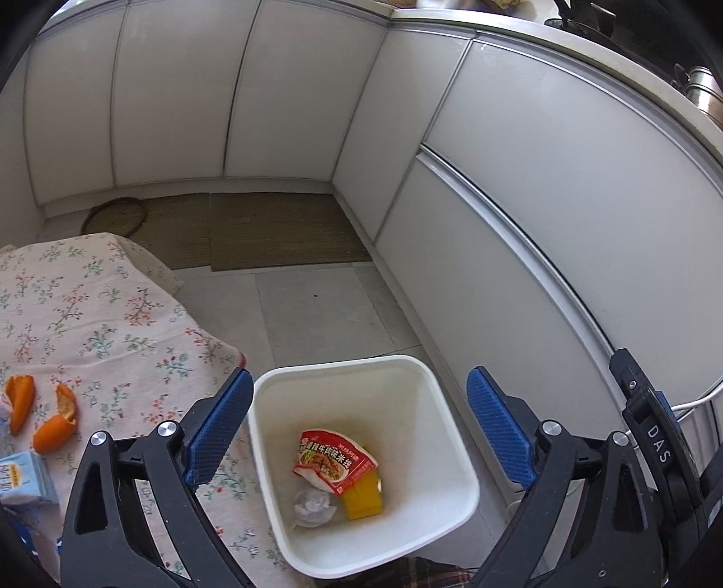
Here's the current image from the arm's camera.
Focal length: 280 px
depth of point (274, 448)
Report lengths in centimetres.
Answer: Roughly 37.5 cm.
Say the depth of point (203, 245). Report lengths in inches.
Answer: Roughly 27.1 in.
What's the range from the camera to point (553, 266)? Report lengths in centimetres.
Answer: Roughly 35.3 cm.
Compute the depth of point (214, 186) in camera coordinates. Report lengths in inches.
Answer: Roughly 32.2 in.
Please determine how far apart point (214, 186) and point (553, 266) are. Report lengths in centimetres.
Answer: Roughly 98.6 cm.
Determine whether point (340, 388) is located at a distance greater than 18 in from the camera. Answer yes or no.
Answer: No.
